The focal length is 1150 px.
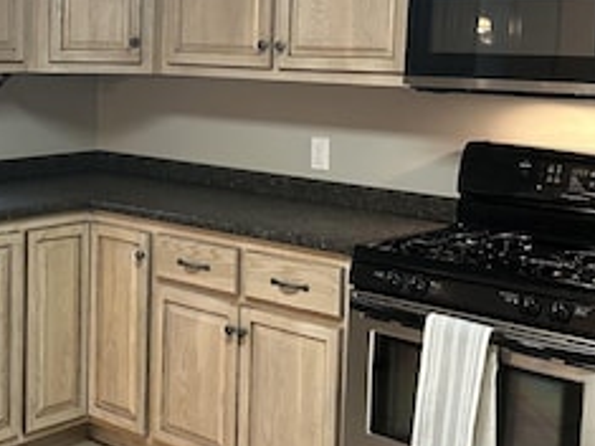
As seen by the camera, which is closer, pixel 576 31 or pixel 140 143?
pixel 576 31

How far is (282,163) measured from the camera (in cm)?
419

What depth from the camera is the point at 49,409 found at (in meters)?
3.91

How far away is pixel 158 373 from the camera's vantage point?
3.83 m

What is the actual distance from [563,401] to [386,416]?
0.52 m

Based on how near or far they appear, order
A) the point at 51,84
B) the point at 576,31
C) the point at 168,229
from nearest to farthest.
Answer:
1. the point at 576,31
2. the point at 168,229
3. the point at 51,84

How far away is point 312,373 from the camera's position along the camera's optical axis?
345 centimetres

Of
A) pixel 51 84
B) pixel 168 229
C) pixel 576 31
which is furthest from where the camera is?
pixel 51 84

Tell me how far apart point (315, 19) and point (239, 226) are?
0.70 m

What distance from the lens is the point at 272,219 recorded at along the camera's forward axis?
3643 millimetres

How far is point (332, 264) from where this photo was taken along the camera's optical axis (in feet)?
11.0

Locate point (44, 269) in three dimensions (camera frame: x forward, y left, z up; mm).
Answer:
(3787, 842, -159)

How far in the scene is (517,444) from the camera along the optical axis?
3.02 meters

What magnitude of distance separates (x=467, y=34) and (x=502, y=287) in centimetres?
75

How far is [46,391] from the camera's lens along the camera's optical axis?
389 cm

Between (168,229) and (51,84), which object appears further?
(51,84)

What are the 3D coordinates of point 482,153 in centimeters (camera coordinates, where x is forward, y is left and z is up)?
(363, -55, 21)

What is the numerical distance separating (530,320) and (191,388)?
1244 millimetres

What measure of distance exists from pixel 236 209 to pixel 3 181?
1048mm

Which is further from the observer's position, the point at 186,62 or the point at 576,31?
the point at 186,62

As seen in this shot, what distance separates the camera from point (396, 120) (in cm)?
388

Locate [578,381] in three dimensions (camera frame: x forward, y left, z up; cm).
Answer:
(290, -65, -37)

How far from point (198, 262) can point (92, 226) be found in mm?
485
